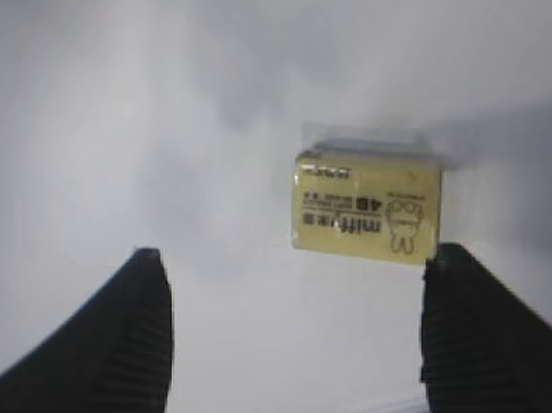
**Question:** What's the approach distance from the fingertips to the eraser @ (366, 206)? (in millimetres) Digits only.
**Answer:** 16

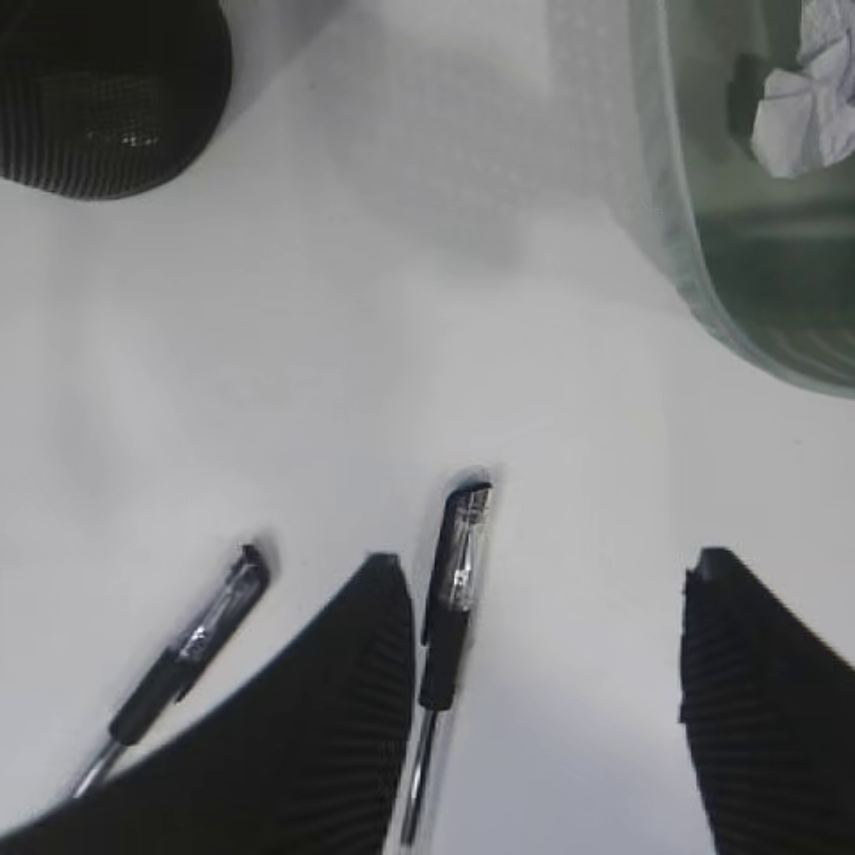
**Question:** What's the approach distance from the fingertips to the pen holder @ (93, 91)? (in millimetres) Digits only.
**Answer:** 92

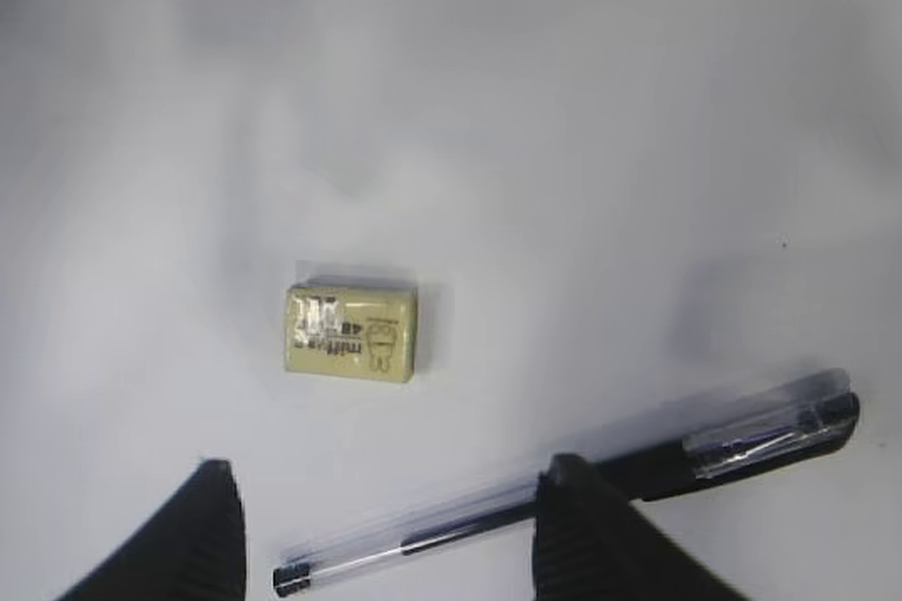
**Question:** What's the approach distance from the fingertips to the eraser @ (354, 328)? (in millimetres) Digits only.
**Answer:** 87

